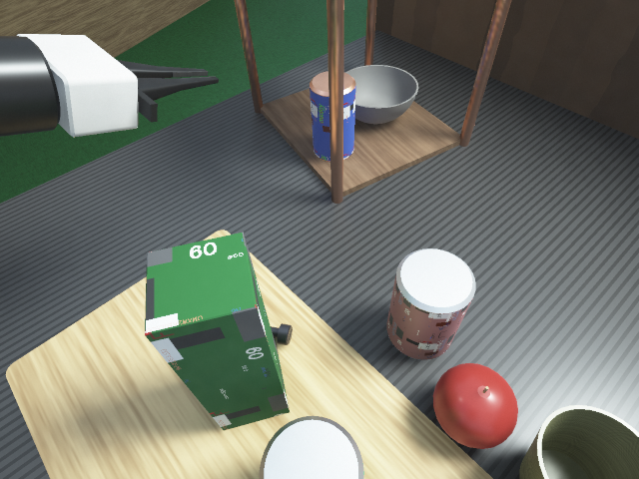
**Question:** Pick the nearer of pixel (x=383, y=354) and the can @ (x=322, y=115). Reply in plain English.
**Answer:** Pixel (x=383, y=354) is closer to the camera.

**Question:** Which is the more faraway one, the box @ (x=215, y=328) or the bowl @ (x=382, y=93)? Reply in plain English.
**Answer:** The bowl is further.

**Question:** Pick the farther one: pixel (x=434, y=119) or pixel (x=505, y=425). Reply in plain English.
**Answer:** Pixel (x=434, y=119) lies farther out.

